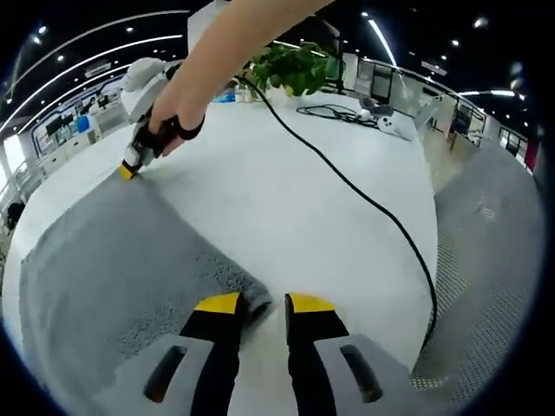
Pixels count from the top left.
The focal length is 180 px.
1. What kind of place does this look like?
An indoor office or lab
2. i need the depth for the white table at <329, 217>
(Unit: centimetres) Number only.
19.0
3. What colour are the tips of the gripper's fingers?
Yellow
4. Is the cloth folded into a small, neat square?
No, it's spread out
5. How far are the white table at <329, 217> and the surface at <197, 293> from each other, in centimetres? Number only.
14.7
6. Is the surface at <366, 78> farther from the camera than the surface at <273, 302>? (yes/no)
Yes.
